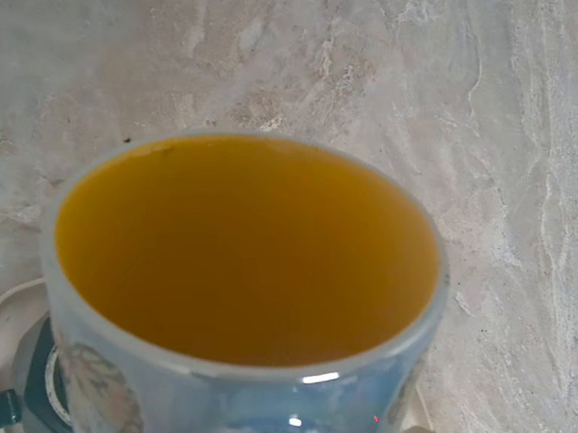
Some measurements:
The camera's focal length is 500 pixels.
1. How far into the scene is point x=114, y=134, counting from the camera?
36.0 centimetres
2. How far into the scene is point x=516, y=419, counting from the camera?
42.5 centimetres
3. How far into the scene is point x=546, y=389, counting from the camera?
44.7 centimetres
